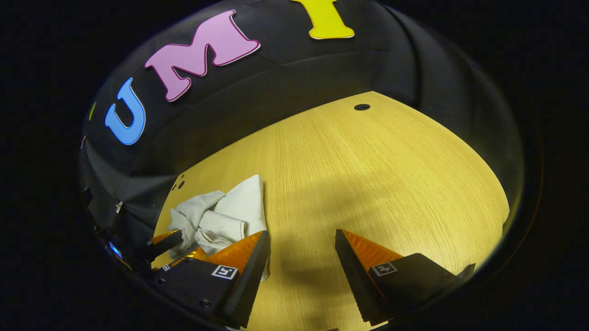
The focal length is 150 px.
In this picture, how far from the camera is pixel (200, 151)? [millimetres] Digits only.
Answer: 583
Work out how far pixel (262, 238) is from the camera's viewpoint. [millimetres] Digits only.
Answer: 127
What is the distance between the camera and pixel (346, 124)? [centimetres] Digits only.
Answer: 37.0
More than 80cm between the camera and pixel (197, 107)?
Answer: No.
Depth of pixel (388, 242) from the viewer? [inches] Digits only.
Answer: 5.5
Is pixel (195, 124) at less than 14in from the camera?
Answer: No.
